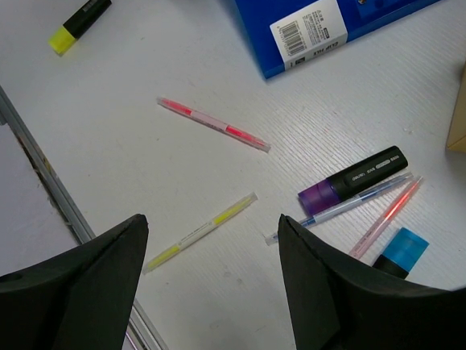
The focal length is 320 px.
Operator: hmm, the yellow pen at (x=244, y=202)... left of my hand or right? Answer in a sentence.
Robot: For the yellow pen at (x=244, y=202), it's right.
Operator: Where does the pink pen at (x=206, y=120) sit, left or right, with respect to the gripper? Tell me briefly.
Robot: Going by the photo, left.
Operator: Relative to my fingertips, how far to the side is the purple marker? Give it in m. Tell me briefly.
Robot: 0.141 m right.
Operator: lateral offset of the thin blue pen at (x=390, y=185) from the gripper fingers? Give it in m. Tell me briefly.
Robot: 0.164 m right or so.
